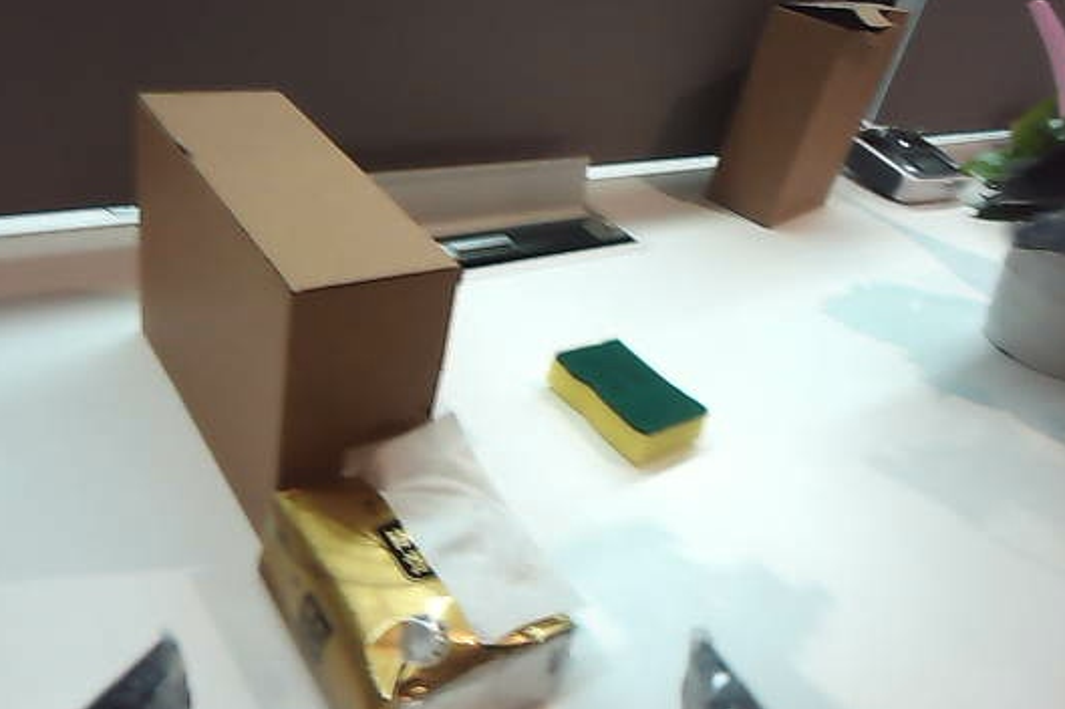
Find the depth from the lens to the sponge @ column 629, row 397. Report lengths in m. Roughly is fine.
0.66 m, roughly.
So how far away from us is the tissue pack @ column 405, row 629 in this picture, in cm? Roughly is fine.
It's about 40 cm away.
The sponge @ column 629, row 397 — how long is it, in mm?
It measures roughly 118 mm.
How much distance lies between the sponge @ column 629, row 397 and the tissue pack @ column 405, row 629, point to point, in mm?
Estimated: 298 mm.
